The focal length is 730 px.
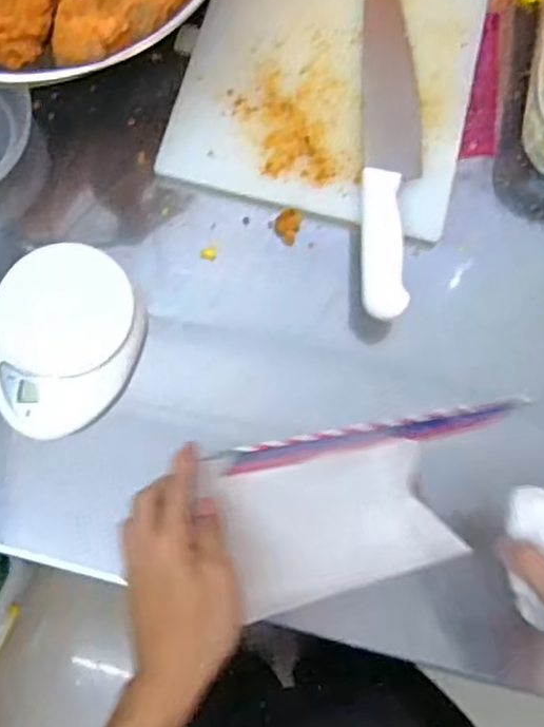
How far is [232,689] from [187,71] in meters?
0.51

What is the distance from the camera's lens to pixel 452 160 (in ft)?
2.09

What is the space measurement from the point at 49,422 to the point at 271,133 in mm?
311

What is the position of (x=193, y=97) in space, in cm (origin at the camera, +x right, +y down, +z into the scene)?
(-7.2, -23.7, 63.4)

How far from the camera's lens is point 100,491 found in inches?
32.04

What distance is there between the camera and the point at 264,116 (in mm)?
635

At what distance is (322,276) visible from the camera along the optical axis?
635mm

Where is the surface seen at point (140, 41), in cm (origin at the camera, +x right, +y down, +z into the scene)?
(-9.6, -23.3, 51.0)

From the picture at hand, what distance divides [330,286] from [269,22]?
253 millimetres

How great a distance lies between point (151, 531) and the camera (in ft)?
1.55

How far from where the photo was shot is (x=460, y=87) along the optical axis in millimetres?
657

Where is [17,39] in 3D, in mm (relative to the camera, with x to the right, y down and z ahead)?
(-189, -240, 513)

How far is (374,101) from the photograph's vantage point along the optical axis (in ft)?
2.13

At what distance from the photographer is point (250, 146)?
2.049 feet

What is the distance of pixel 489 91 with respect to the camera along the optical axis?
66.8 cm

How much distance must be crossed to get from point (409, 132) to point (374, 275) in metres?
0.14
